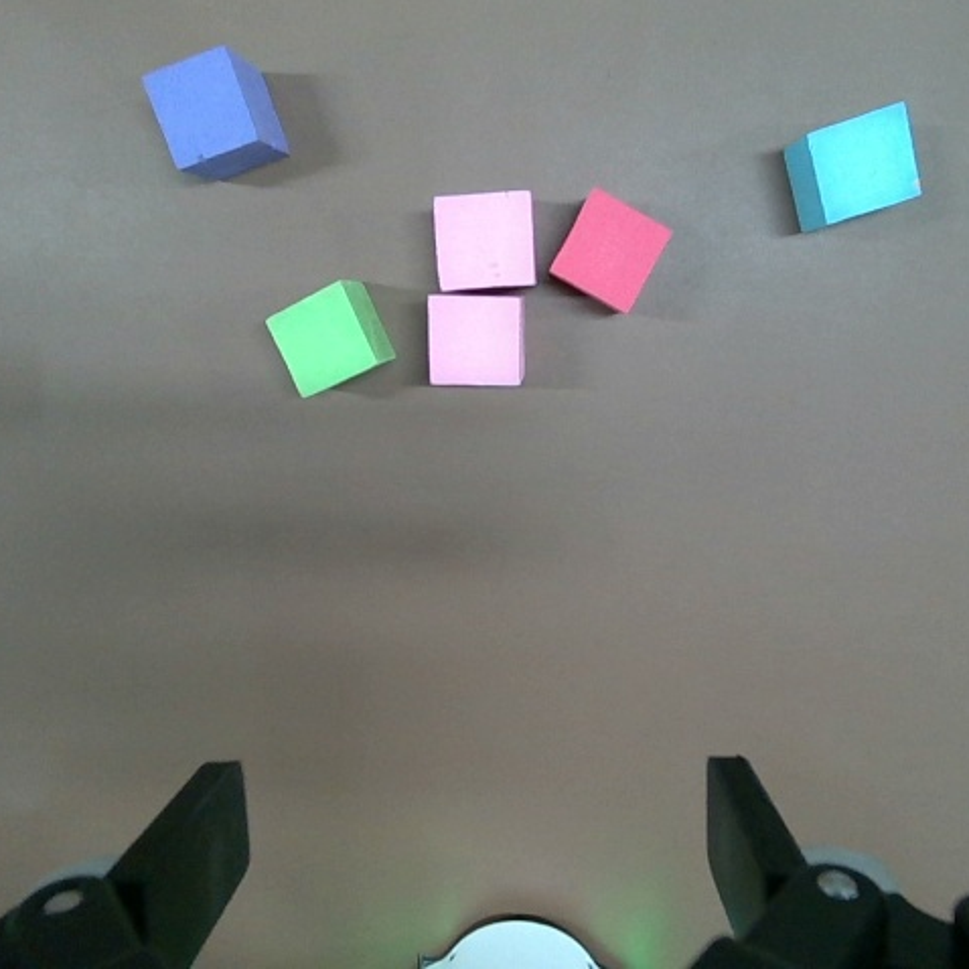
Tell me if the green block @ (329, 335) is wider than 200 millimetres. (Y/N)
N.
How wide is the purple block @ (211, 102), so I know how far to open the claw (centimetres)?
Somewhere near 7.6 centimetres.
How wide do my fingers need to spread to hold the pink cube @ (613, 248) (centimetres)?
5.8 centimetres or so.
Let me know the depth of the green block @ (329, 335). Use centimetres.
Close to 53.2 centimetres.
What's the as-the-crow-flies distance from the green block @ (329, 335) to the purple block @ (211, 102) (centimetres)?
Estimated: 16.2 centimetres.
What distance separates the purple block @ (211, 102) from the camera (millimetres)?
I'd estimate 498 millimetres.
